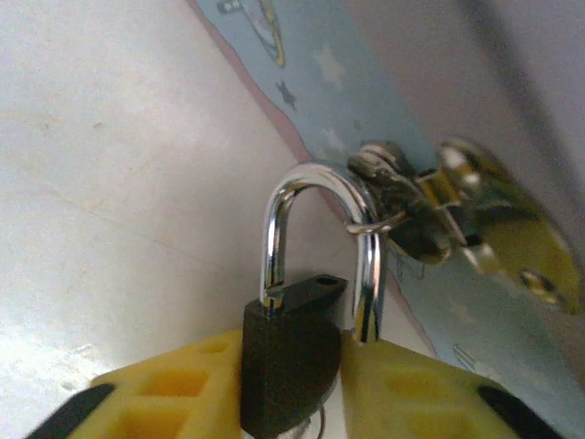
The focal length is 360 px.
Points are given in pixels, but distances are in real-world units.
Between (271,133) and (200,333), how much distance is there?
0.056 metres

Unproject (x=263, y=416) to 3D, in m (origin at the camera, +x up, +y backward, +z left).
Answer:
(-0.042, -0.076, 0.006)

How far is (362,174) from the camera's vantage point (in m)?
0.069

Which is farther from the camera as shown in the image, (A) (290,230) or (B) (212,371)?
(A) (290,230)

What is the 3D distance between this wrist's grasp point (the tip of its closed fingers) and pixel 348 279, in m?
0.024

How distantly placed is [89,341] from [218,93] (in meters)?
0.071

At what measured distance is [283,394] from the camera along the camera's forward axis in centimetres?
7.9

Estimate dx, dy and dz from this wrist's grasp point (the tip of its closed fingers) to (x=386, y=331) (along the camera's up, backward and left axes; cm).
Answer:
(0.0, -1.3, -2.7)

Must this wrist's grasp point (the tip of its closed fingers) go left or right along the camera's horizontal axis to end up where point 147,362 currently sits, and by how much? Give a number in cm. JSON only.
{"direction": "left", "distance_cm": 3.1}

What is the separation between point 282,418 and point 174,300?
0.130 feet

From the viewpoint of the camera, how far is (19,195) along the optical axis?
0.278ft

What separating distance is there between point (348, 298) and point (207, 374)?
0.138 feet

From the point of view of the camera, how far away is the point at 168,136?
0.090m

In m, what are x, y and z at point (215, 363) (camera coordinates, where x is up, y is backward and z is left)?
(-0.029, -0.073, 0.015)

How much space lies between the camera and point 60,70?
0.277ft

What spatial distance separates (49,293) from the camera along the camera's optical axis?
88 mm

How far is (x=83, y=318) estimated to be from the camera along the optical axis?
90mm

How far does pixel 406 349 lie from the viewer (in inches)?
3.11

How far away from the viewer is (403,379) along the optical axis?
7.1 cm

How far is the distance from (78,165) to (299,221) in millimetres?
57

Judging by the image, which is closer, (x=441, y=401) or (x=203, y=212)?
(x=441, y=401)

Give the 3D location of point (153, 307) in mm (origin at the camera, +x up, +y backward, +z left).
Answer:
(-23, -93, 36)
